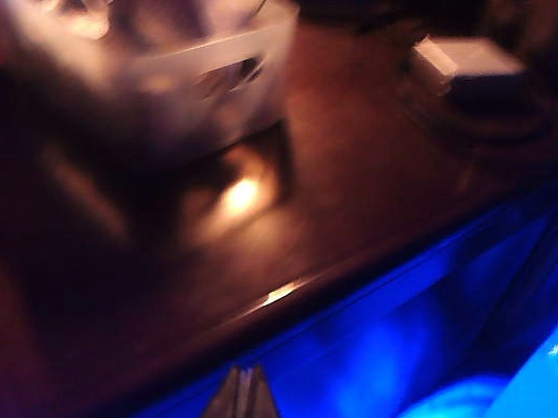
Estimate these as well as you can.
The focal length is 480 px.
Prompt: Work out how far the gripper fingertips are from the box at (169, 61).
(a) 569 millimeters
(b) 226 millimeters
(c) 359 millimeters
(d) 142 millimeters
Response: b

